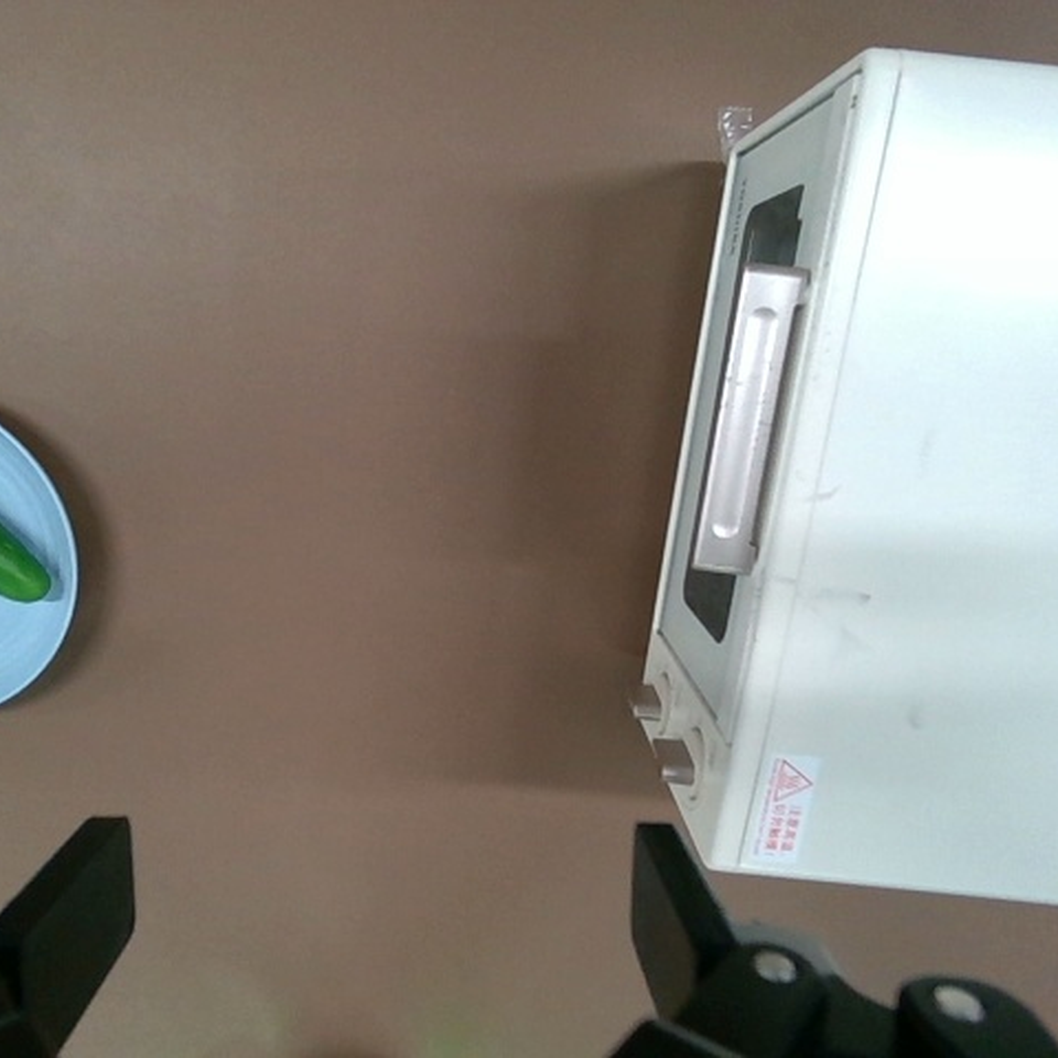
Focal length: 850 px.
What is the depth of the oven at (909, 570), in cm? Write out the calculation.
Physical size ~ 35.5 cm
Opposite edges: (879, 885), (959, 58)
Size in pixels = sqrt((959 - 879)**2 + (885 - 58)**2) = 831 px
Depth = focal length * physical size / size in pixels = 850 * 35.5 / 831 = 36.3 cm
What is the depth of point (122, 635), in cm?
58.8
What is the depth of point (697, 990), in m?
0.094
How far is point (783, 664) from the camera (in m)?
0.372
